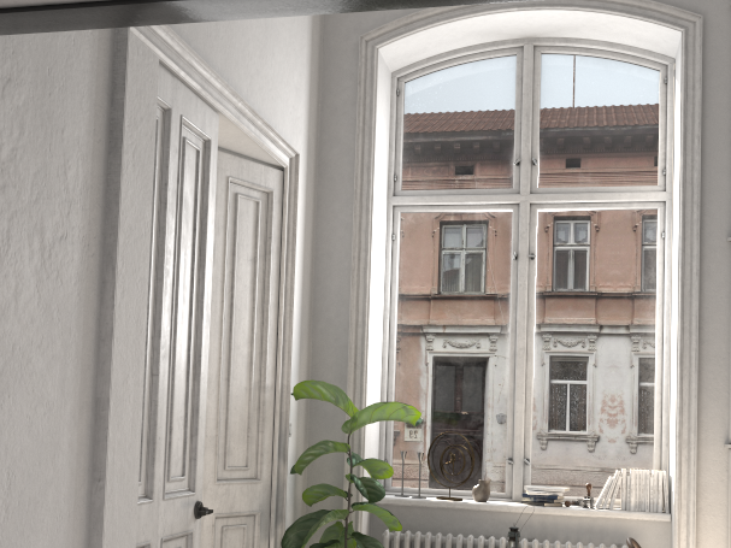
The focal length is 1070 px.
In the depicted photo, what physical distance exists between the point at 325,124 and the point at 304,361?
1514 mm

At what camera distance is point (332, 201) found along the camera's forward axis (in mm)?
6724

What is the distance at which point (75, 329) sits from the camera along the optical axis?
3512 millimetres

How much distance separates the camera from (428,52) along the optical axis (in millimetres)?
7122

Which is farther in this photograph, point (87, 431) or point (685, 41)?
point (685, 41)

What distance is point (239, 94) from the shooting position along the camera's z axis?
5.07m

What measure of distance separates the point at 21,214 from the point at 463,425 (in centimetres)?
422

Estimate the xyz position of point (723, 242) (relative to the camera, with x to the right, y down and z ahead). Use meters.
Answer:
(2.02, -0.17, 6.23)

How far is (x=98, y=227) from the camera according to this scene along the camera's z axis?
369 cm

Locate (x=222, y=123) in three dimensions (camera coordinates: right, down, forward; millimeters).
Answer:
(-696, -727, 5196)

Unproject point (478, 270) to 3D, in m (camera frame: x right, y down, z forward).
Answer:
(0.73, -0.02, 7.00)

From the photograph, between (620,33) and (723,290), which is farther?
(620,33)

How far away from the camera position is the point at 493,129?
23.3 ft

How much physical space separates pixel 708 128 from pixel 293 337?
2666 millimetres

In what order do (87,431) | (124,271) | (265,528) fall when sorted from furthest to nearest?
(265,528) → (124,271) → (87,431)

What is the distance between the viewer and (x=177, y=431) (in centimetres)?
453

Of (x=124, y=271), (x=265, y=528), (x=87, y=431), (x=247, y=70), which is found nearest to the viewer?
(x=87, y=431)

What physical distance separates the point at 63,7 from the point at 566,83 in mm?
4791

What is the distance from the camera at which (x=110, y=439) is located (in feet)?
12.4

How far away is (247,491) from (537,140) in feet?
9.83

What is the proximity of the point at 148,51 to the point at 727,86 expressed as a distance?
3.65 m

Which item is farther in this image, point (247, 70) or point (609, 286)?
point (609, 286)

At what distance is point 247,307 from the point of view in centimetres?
576
